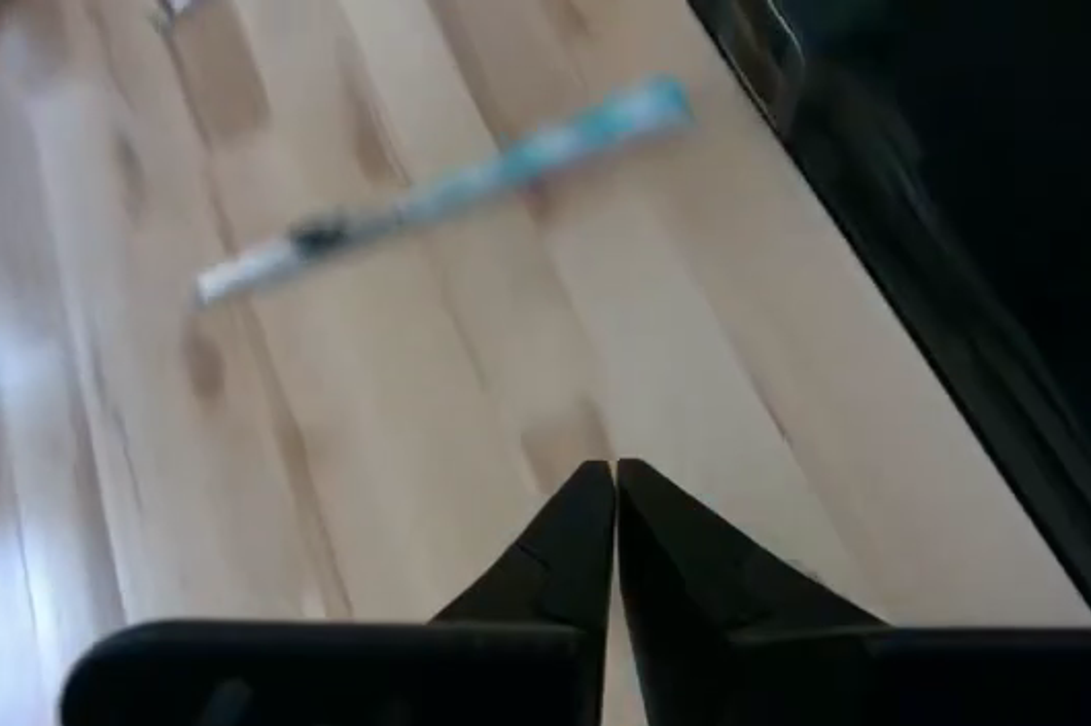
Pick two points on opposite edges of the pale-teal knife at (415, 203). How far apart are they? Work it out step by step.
True span ≈ 22.3 cm
Opposite edges: (195, 292), (688, 95)
Apparent span = √((688 - 195)² + (292 - 95)²) = 531 px
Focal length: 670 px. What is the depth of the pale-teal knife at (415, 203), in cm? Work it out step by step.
Depth = focal length · true span / apparent span = 670 · 22.3 / 531 = 28.1 cm
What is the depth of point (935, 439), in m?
0.20
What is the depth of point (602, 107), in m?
0.25
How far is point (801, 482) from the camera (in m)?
0.21
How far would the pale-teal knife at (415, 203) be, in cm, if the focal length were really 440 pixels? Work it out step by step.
Depth = focal length · true span / apparent span = 440 · 22.3 / 531 = 18.5 cm
